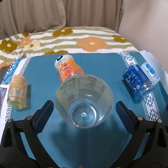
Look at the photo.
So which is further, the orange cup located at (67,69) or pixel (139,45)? pixel (139,45)
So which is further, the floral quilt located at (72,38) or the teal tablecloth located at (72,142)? the floral quilt
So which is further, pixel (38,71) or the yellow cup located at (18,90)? pixel (38,71)
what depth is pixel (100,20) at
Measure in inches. 39.2in
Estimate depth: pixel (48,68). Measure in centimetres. 24.8cm
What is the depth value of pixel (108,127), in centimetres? 15.4cm
